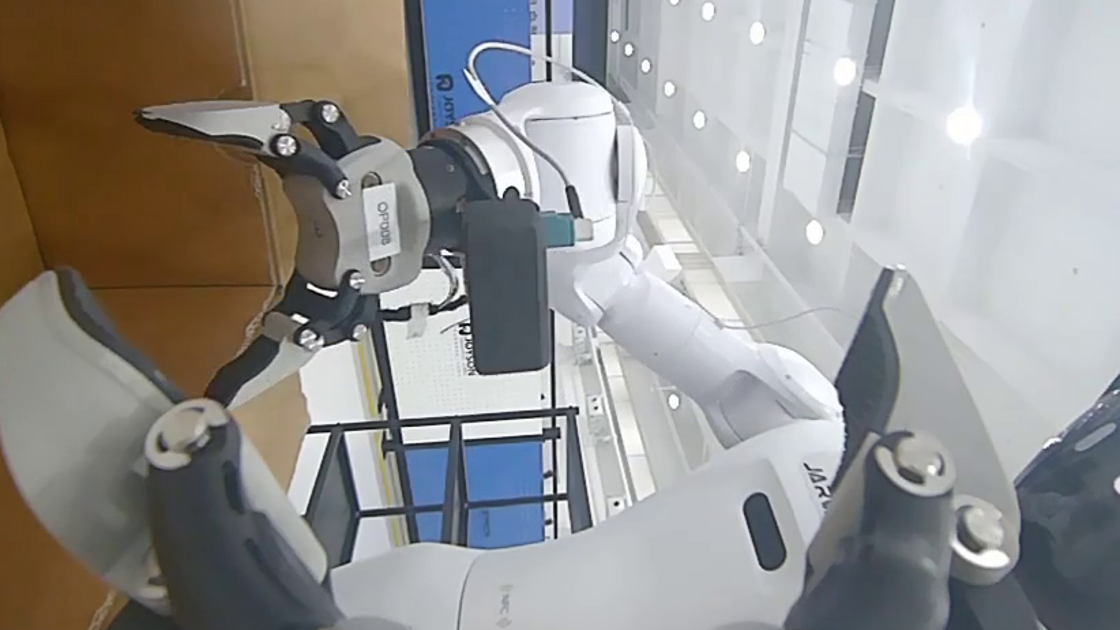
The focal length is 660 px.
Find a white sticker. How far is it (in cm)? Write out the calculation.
Location: (379, 198)
Edge pixels: (378, 185), (386, 257)
Apparent size = sqrt((386 - 378)^2 + (257 - 185)^2) = 72 px
Physical size: about 3.5 cm
Depth = focal length * physical size / apparent size = 660 * 3.5 / 72 = 32.1 cm
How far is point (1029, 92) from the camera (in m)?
3.923
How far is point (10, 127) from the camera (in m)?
0.382
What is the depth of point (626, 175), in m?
0.430
